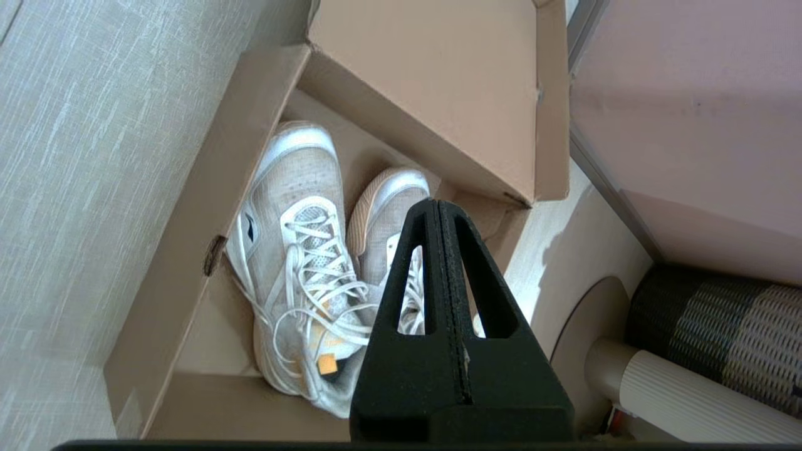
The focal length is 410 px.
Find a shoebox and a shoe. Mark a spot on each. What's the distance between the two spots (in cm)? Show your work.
Shoebox: pixel (430, 79), depth ≈ 34.9 cm
Shoe: pixel (304, 292), depth ≈ 34.5 cm
Gap across the image ≈ 21.1 cm
Depth gap = 34.9 - 34.5 = 0.4 cm
Total distance = sqrt(gap across the image^2 + depth gap^2) = sqrt(21.1^2 + 0.4^2) = 21.1 cm
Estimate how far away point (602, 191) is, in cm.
76.6
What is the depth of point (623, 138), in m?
0.568
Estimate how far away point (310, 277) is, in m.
0.348
